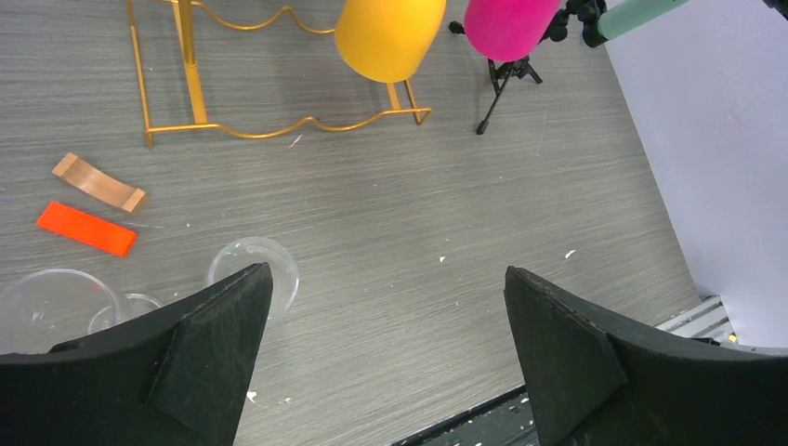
Carrying the orange block at [64, 220] to the gold rack at [195, 98] means a horizontal move to the right in the frame.
In this shot, the vertical image direction of the orange block at [64, 220] with respect to the gold rack at [195, 98] is down.
